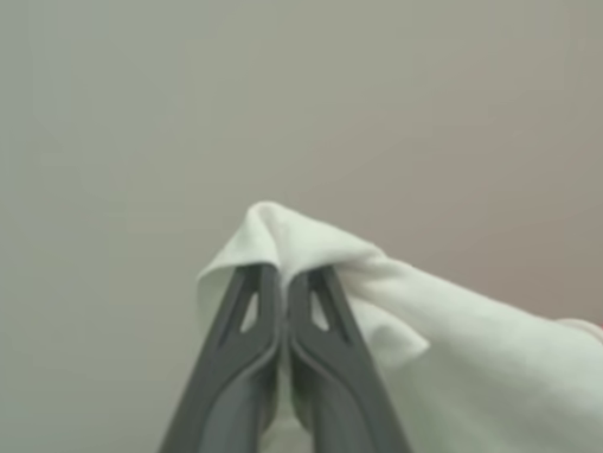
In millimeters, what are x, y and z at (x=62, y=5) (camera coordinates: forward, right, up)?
(288, -124, 115)

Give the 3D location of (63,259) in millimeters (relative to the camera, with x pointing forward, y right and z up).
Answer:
(325, -138, -19)

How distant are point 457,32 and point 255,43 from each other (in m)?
0.120

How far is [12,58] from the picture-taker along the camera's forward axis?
29.1cm

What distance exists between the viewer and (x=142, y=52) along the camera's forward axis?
302 mm

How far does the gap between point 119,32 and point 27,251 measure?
0.437ft

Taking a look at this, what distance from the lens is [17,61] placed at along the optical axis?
29.1 centimetres

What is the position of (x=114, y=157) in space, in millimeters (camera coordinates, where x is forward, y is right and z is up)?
(316, -105, 39)

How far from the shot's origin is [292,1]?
0.310m

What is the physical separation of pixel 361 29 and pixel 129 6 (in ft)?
0.417

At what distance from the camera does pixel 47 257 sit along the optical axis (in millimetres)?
322

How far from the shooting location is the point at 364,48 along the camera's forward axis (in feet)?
1.079

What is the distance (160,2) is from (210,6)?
0.086 ft

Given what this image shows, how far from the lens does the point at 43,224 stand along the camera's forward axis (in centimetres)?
31.6

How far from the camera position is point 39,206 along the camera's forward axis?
313mm

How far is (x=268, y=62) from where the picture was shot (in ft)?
1.043
